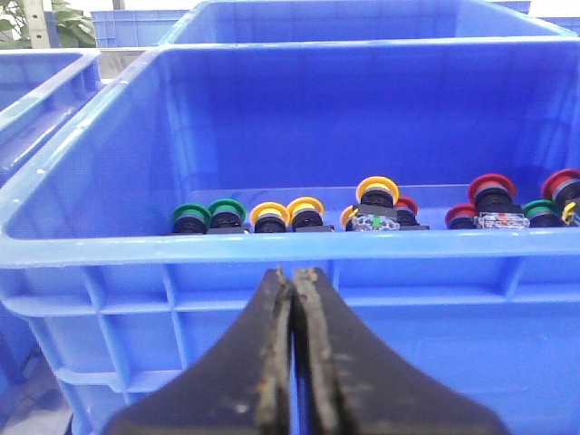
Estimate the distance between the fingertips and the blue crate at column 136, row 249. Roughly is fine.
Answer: 72 millimetres
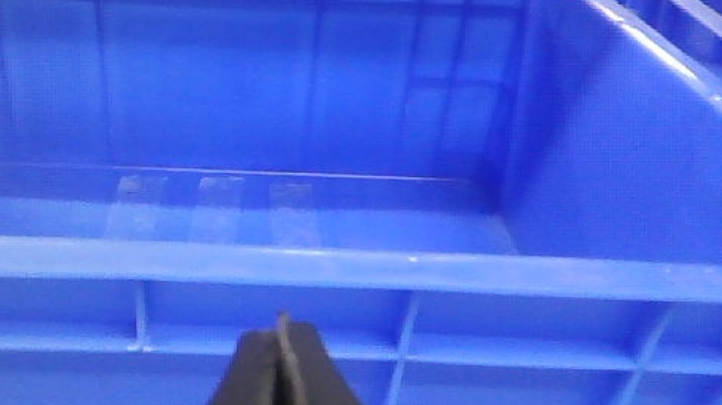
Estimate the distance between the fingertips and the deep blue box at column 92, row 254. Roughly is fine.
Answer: 63 millimetres
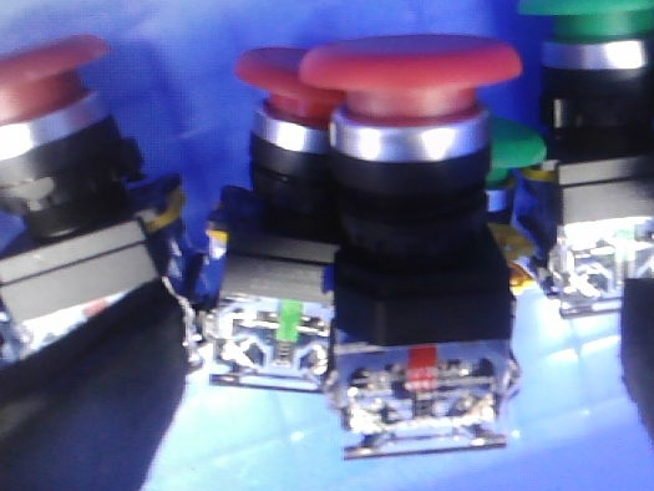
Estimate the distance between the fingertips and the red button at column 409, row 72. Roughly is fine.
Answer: 54 millimetres
